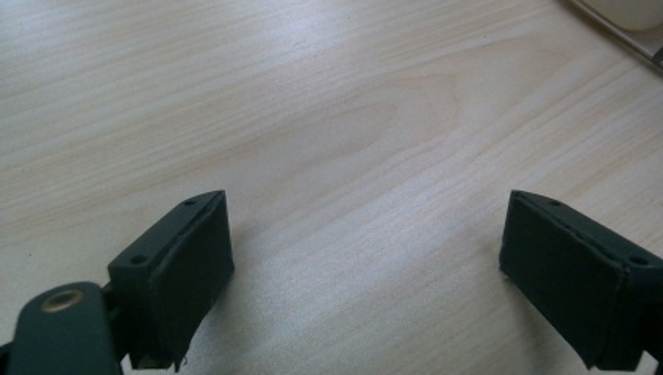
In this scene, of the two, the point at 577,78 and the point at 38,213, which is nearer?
the point at 38,213

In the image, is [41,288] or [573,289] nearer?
[573,289]

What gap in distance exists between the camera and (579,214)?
2.90 inches

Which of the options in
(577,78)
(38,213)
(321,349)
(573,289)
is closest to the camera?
(573,289)

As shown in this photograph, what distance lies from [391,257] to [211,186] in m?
0.066

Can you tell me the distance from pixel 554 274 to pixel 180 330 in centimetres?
7.8

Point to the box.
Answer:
(626, 17)

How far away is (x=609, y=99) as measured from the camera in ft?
0.442

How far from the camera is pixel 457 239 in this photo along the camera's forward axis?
10.8 centimetres

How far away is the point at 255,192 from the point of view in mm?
117

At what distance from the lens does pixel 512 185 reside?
117mm

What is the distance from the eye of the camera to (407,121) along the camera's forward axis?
13.1 cm

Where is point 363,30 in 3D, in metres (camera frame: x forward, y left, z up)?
(0.156, -0.015, 0.073)

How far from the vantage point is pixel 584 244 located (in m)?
0.065

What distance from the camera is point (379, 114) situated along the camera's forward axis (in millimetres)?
133

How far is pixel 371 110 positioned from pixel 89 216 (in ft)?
0.351

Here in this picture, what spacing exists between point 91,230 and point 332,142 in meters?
0.087

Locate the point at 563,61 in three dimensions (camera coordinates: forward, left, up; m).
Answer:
(0.145, -0.100, 0.055)
